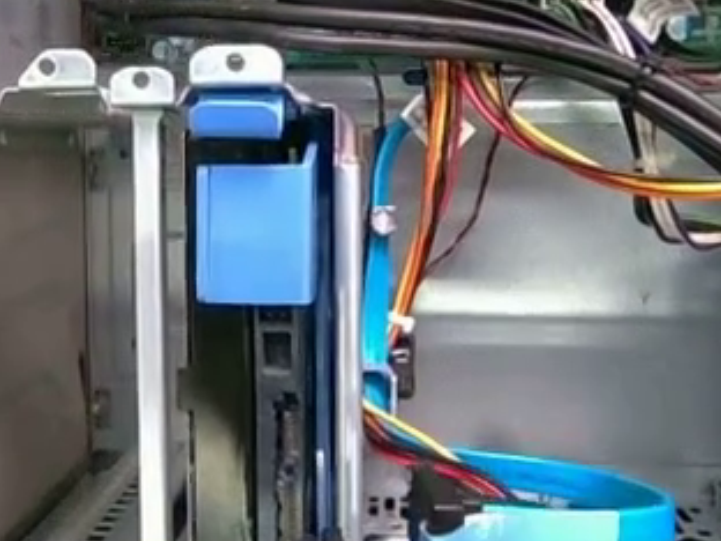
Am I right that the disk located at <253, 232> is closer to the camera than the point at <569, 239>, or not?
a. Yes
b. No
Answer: a. Yes
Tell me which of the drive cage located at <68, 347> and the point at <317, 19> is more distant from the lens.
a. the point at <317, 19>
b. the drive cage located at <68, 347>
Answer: b. the drive cage located at <68, 347>
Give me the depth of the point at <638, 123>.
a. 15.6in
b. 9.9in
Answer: b. 9.9in
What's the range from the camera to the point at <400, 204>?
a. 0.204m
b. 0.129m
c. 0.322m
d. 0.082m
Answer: c. 0.322m
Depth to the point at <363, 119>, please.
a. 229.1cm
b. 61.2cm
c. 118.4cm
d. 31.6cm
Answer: d. 31.6cm
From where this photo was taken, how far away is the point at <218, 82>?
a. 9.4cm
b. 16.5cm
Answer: b. 16.5cm
